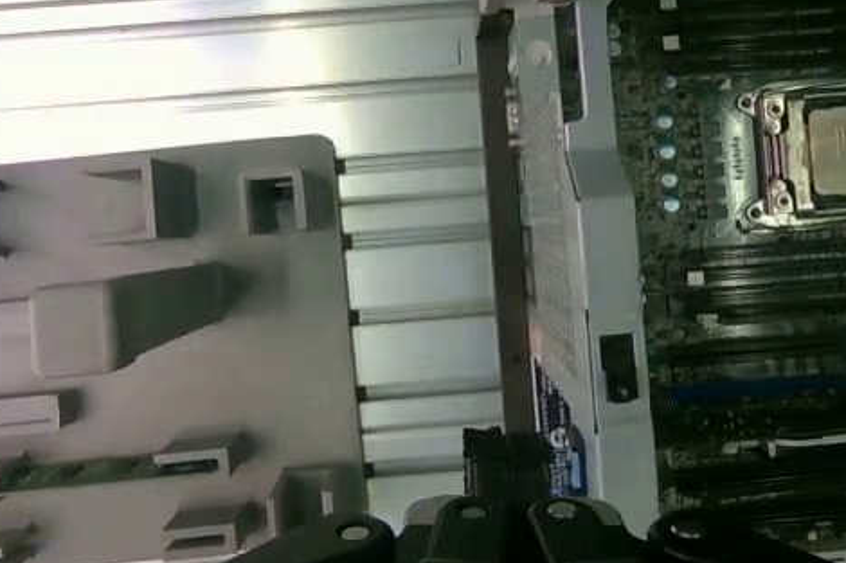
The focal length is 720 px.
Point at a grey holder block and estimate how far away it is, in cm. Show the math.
Pixel: (92, 328)
Edges: (123, 277), (136, 359)
Size in pixels = √((136 - 123)² + (359 - 277)²) = 83 px
Real size ≈ 2.8 cm
Depth = focal length · real size / size in pixels = 720 · 2.8 / 83 = 24.3 cm
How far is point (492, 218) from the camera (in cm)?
35.6
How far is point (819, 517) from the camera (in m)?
0.350
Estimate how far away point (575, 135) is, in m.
0.222
